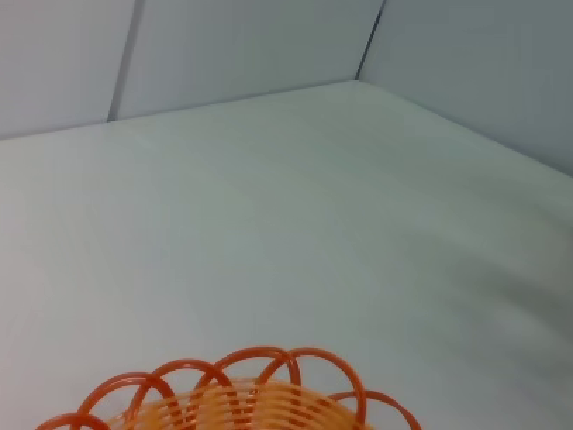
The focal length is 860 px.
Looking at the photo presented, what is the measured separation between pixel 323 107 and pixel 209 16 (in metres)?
0.19

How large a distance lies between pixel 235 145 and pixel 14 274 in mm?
278

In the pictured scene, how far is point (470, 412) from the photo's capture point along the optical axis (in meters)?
0.46

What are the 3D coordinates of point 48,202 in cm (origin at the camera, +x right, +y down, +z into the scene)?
(-14.3, -0.8, 52.1)

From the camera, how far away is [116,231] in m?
0.52

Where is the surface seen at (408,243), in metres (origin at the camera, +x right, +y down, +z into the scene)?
(0.090, 0.021, 0.627)

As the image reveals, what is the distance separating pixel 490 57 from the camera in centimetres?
91.3

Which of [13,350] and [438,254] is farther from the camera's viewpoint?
[438,254]

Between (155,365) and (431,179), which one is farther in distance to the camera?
(431,179)

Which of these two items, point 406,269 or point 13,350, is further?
point 406,269

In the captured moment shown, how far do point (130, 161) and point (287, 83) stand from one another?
0.29m

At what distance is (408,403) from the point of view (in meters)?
0.45

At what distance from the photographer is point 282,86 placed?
2.797 feet

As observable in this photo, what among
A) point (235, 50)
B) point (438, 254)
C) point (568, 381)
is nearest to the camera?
point (568, 381)

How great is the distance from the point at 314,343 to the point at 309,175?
0.771 feet

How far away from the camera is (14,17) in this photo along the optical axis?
530 mm

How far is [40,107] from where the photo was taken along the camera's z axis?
0.59m

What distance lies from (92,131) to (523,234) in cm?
35.5

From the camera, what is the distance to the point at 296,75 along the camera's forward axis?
863mm

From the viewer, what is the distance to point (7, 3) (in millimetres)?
520

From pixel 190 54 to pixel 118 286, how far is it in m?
0.29

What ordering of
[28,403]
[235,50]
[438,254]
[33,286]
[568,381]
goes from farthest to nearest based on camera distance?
[235,50]
[438,254]
[568,381]
[33,286]
[28,403]

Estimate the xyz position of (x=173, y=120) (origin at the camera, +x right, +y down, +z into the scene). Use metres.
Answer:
(-0.092, -0.077, 0.698)
